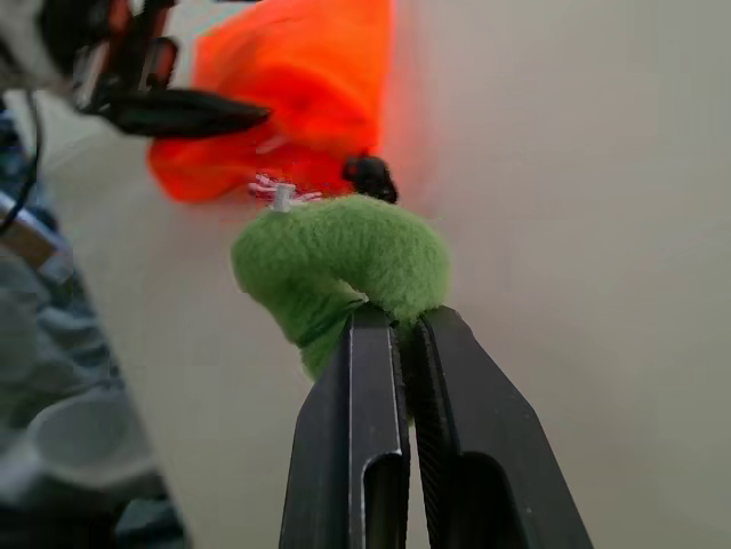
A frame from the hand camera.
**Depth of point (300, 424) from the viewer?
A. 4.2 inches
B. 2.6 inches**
B

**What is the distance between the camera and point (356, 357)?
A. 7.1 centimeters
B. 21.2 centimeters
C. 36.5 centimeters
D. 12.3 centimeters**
A

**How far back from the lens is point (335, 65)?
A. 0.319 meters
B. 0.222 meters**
B

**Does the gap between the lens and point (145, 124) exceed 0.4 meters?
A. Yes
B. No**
B

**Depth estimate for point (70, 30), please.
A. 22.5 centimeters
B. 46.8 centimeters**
A

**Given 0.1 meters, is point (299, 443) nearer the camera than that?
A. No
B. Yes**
B

